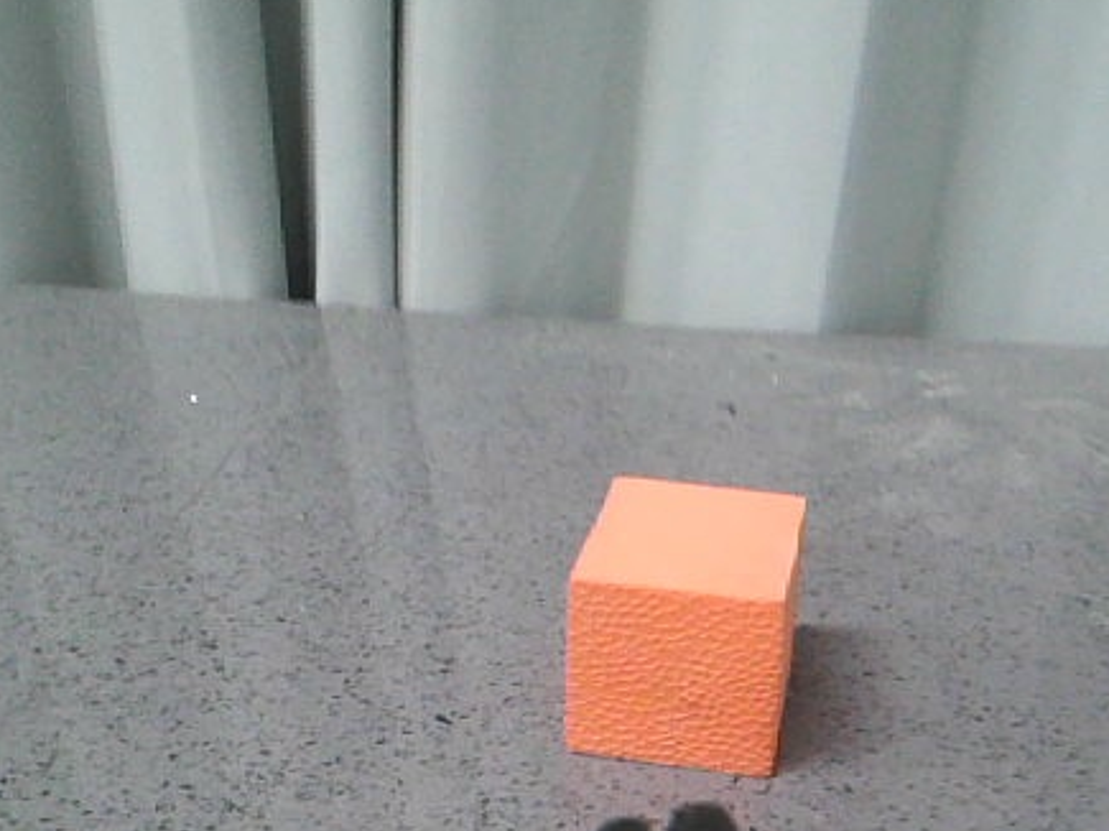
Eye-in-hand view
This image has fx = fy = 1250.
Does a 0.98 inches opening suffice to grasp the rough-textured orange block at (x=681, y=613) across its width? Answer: no
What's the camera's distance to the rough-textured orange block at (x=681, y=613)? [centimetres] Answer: 33 centimetres
